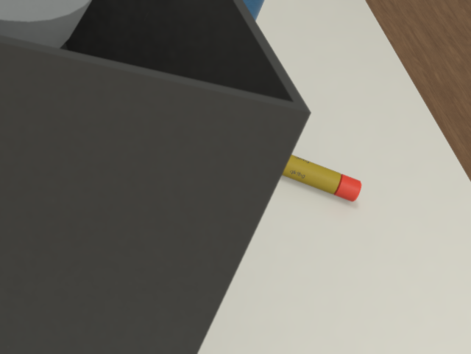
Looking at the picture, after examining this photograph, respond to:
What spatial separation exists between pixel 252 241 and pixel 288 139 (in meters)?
0.164

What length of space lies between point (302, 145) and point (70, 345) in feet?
0.889

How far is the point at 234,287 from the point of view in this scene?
517 mm

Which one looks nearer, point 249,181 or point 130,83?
point 130,83

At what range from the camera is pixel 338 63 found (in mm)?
793

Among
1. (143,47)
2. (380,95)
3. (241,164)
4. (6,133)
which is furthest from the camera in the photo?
(380,95)

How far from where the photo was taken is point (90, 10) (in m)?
0.620

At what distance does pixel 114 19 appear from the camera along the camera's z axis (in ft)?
1.911

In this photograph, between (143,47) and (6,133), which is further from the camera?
(143,47)

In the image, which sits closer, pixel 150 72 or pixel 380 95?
pixel 150 72

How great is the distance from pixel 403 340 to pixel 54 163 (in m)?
0.217

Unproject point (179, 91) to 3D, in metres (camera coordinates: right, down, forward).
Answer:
(-0.017, -0.027, 0.376)

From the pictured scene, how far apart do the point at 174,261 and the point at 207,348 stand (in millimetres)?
71

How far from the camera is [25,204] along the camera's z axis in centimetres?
38.4

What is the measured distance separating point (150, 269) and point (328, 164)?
0.260 m

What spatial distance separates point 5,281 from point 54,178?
42 mm

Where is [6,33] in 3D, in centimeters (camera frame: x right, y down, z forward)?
(-8.0, -5.0, 42.1)

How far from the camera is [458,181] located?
705 millimetres

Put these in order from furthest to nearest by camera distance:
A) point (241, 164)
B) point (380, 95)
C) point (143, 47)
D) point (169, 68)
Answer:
point (380, 95), point (143, 47), point (169, 68), point (241, 164)

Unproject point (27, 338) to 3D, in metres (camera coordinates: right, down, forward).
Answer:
(-0.071, 0.055, 0.415)

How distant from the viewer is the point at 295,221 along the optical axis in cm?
58.8

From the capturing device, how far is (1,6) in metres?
0.419

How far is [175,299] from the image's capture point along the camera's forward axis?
1.388ft
